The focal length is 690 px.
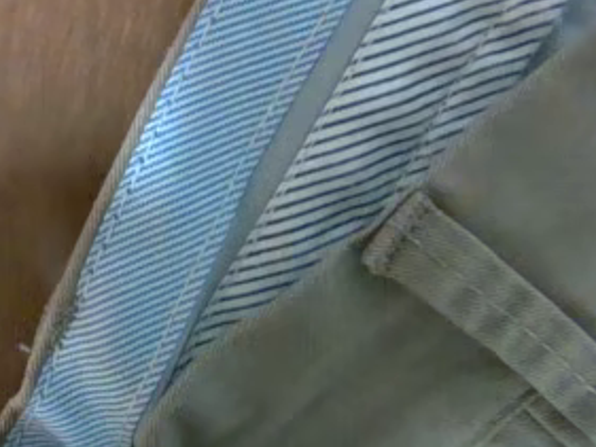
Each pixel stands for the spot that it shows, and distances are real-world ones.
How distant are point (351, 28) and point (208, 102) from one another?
2.0 centimetres

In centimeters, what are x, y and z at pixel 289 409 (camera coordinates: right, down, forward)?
(-0.1, 2.7, 9.8)

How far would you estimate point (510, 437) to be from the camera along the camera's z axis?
10.6 centimetres

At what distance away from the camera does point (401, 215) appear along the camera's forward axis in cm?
9.8

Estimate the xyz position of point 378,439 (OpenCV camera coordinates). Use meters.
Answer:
(0.011, 0.031, 0.102)

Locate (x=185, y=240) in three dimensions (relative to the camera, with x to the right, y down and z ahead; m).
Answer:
(-0.015, 0.002, 0.089)

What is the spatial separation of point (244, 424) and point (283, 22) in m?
0.055

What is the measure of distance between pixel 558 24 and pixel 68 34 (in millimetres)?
65

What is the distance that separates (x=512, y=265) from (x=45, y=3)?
73 mm

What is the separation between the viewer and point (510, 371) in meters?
0.105

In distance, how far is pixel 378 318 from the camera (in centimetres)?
10.0

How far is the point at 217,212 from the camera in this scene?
0.294ft

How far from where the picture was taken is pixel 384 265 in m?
0.099

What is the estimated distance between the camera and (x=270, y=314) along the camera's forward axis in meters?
0.095

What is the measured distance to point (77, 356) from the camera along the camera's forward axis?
0.088 m

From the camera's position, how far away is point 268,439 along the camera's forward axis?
0.322ft

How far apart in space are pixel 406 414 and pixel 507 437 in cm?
1.6

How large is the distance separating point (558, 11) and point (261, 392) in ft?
0.212
